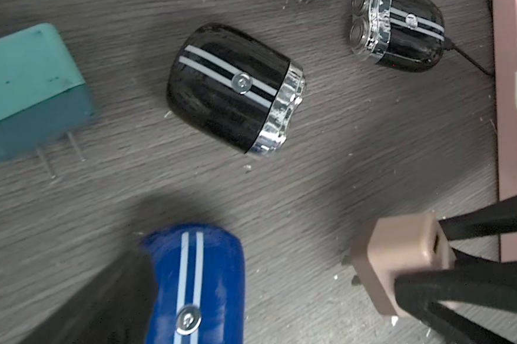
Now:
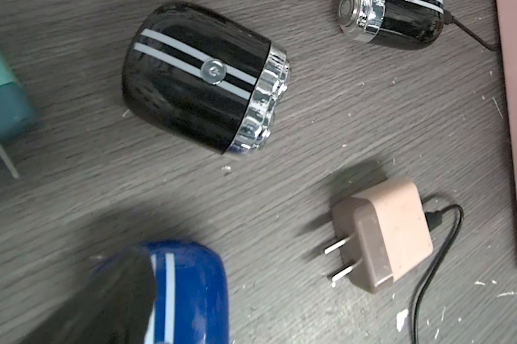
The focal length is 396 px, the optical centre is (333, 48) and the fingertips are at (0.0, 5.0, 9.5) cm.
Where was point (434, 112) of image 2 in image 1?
[434, 129]
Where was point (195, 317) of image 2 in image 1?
[218, 287]
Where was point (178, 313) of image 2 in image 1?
[204, 282]
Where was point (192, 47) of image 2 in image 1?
[224, 62]
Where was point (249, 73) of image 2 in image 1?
[271, 85]
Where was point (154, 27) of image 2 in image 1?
[195, 43]
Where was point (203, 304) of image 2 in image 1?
[225, 278]
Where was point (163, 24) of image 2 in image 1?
[202, 42]
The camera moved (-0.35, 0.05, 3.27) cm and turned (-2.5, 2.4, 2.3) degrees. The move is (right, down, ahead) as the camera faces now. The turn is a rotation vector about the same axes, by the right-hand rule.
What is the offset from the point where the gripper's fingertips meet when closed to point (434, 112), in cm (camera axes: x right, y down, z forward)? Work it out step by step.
In image 1: (434, 129)
Lens distortion: small
Corrected for the turn = (434, 129) rotated by (2.5, -2.4, -2.3) degrees = (419, 107)
Parallax in x = 419 - 434 = -15 px
Pixels from centre = 419 - 333 = 86 px
Depth = (focal length * move right - pixels from centre * move ahead) / parallax = (396 * (-0.35) - 86 * 3.27) / (-15) = (-138.6 - 281.22) / (-15) = -419.82 / (-15) = 28.0 cm
Right of the camera: about 7.2 cm
Down from the camera: about 4.2 cm
Offset = (right, down, depth) - fingertips = (7.2, 4.2, 28.0) - (0.0, 5.0, 9.5) = (7.2, -0.8, 18.5) cm
If I closed now, would that point be between the fingertips? no
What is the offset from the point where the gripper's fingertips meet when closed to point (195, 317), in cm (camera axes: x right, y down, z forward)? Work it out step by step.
In image 1: (218, 287)
Lens distortion: small
Corrected for the turn = (218, 287) rotated by (2.5, -2.4, -2.3) degrees = (212, 271)
Parallax in y = 271 - 317 = -46 px
Pixels from centre = 271 - 48 = 223 px
Depth = (focal length * move down - pixels from centre * move ahead) / parallax = (396 * 0.05 - 223 * 3.27) / (-46) = (19.8 - 729.21) / (-46) = -709.41 / (-46) = 15.4 cm
Right of the camera: about -5.4 cm
Down from the camera: about 9.8 cm
Offset = (right, down, depth) - fingertips = (-5.4, 9.8, 15.4) - (0.0, 5.0, 9.5) = (-5.4, 4.8, 5.9) cm
If I closed now, would that point be between the fingertips? no
